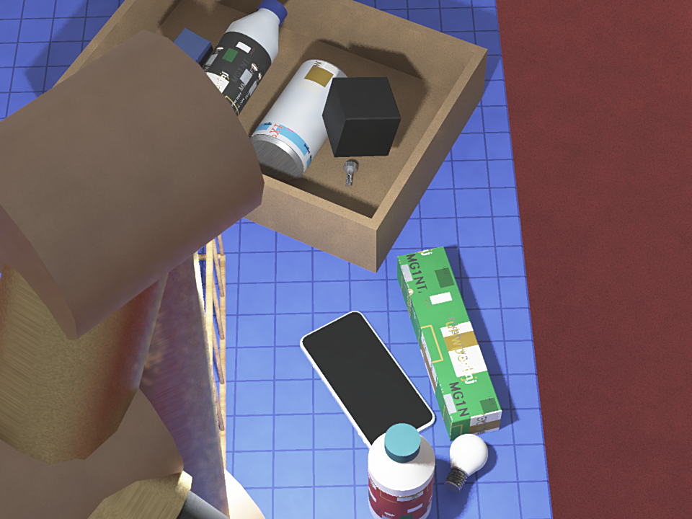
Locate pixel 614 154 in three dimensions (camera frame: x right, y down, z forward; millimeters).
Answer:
(489, -191, 2494)

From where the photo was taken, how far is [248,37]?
1.395 metres

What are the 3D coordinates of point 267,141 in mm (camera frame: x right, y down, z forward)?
(-79, -119, 1386)

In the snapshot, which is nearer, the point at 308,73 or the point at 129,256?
the point at 129,256

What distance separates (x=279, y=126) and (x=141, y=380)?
67.9 cm

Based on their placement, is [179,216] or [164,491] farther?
[164,491]

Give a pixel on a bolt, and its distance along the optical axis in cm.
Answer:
[349, 171], 142.7 cm

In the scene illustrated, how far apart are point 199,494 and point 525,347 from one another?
49.8cm

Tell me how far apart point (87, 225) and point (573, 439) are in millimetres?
1677

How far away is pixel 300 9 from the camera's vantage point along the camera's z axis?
4.976ft

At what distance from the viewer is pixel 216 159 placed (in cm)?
62.3

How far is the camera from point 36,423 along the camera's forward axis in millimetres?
668

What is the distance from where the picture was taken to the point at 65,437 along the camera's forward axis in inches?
26.53

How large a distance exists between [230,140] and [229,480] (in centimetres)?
49.3

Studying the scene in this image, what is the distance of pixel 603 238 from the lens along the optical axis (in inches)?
94.12

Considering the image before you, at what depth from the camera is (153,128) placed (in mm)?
610

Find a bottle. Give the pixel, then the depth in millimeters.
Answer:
[401, 474], 1141 millimeters

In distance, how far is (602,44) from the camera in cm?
264.5

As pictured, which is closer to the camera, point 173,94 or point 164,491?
point 173,94
